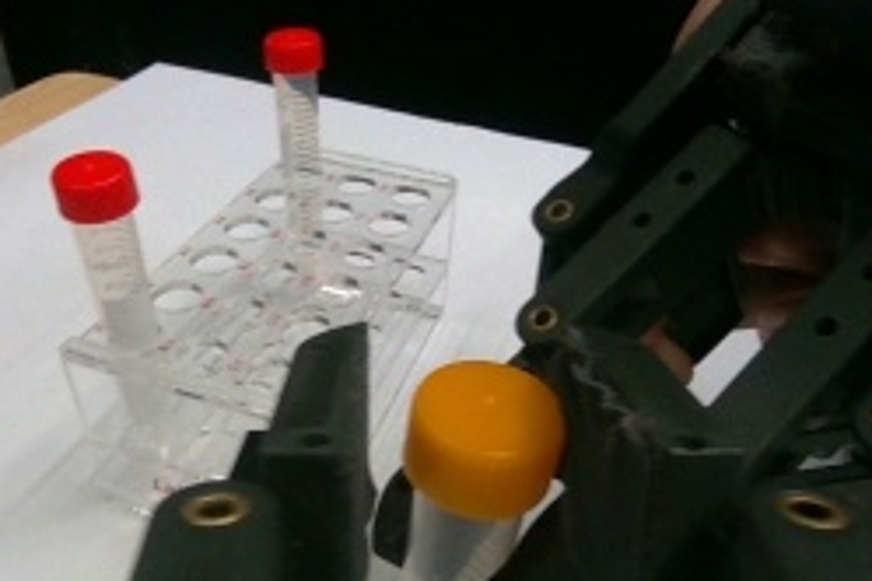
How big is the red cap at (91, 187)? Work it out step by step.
Physical size ≈ 2.0 cm
Opposite edges: (54, 187), (134, 187)
Size in pixels = 134 - 54 = 80 px
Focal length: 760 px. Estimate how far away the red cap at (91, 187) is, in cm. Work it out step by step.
Depth = focal length × physical size / size in pixels = 760 × 2.0 / 80 = 19.0 cm
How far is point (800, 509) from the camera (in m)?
0.068
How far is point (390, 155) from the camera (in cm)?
49.4
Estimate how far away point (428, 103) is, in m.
1.053
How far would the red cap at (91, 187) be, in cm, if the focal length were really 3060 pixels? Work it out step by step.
Depth = focal length × physical size / size in pixels = 3060 × 2.0 / 80 = 76.5 cm
